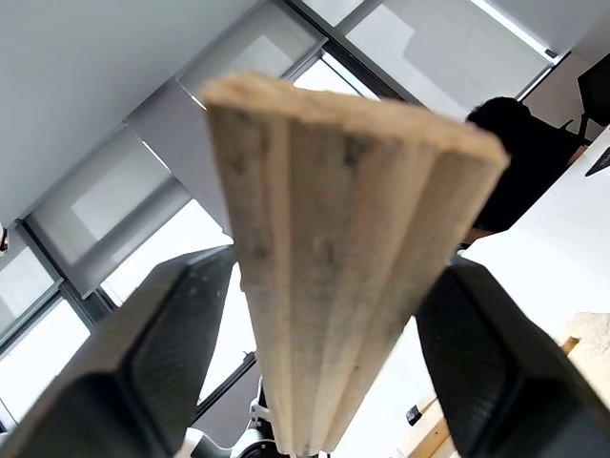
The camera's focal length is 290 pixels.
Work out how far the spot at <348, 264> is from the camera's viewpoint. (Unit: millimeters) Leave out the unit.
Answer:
64
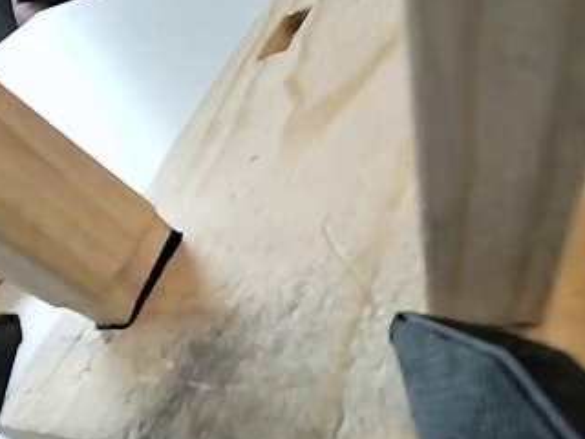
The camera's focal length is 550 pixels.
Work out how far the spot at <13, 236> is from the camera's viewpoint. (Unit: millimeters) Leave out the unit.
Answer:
117
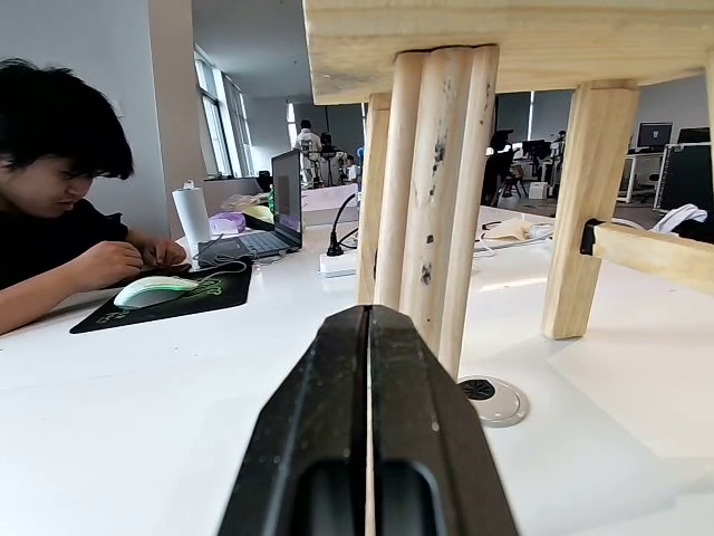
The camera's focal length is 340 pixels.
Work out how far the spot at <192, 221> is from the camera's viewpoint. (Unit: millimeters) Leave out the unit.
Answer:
1064
